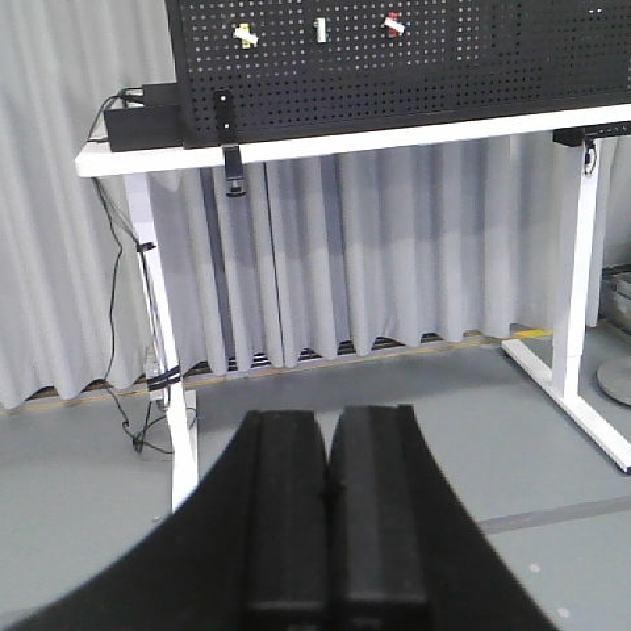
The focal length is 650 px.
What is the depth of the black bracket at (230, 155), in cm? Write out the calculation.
True size ≈ 18.0 cm
Opposite edges: (221, 89), (236, 196)
Apparent size = √((236 − 221)² + (196 − 89)²) = 108 px
Depth = focal length × true size ÷ apparent size = 650 × 18.0 ÷ 108 = 108.3 cm
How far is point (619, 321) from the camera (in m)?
2.173
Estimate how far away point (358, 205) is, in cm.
191.5
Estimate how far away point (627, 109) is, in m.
1.233
